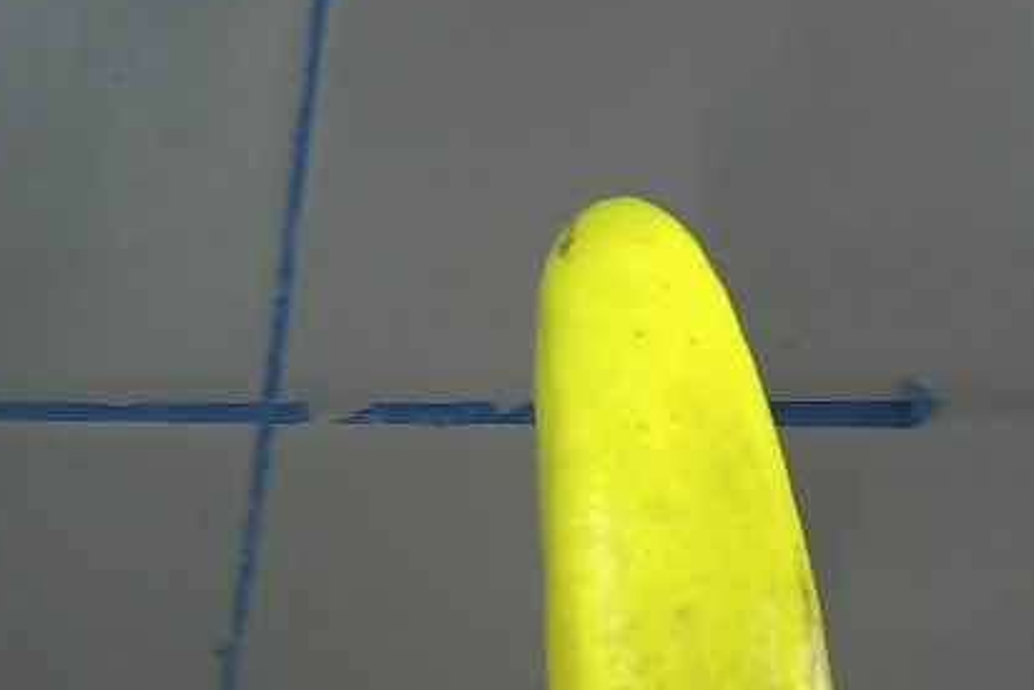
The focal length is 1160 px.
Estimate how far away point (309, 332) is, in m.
0.551
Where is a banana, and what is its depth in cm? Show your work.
Location: (691, 686)
Opposite edges: (548, 646), (820, 613)
Size in pixels = √((820 - 548)² + (646 - 613)²) = 274 px
Physical size ≈ 3.3 cm
Depth = focal length × physical size / size in pixels = 1160 × 3.3 / 274 = 14.0 cm
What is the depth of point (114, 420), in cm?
59.3
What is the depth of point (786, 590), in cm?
13.7
